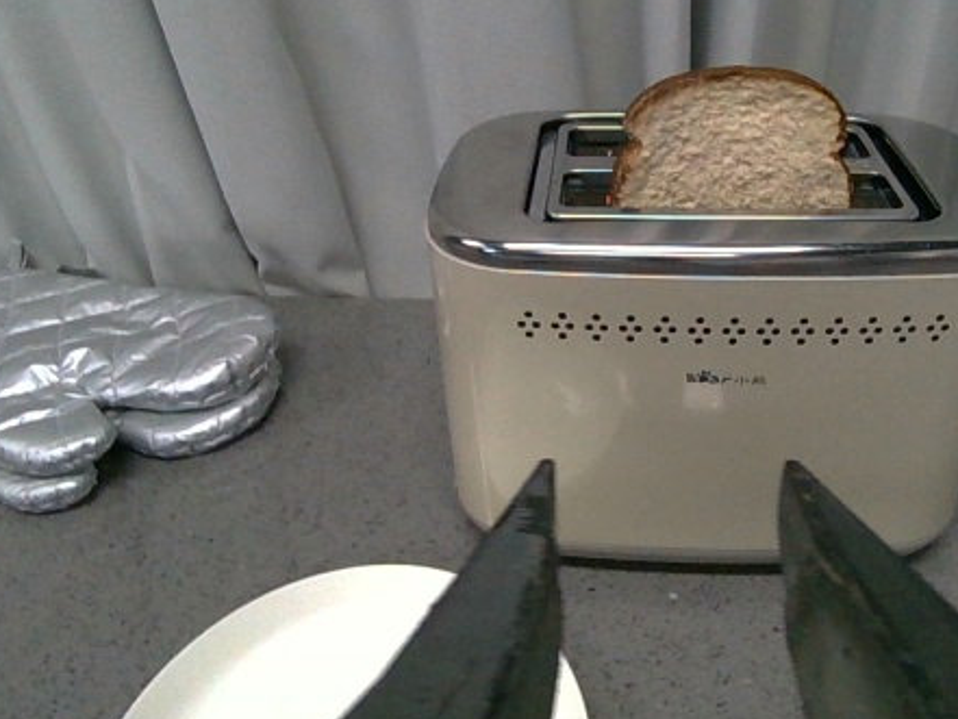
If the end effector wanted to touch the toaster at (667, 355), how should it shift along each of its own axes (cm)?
In the end effector's own frame, reaching the toaster at (667, 355) takes a move of 2.6 centimetres to the right, 12.2 centimetres down and 20.5 centimetres forward.
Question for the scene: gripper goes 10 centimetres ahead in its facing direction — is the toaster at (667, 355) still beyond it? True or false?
true
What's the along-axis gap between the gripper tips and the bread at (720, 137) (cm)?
25.1 centimetres more.
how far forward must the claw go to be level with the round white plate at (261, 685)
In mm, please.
I'd say 153 millimetres.
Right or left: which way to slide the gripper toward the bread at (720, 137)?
Should be right.
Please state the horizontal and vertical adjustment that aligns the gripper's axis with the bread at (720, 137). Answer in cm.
The in-plane displacement from the gripper axis to the bread at (720, 137) amounts to 4.7 centimetres to the right and 5.0 centimetres down.
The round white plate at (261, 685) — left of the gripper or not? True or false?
true
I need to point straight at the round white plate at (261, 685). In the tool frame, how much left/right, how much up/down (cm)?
Move 14.2 centimetres to the left and 25.6 centimetres down.
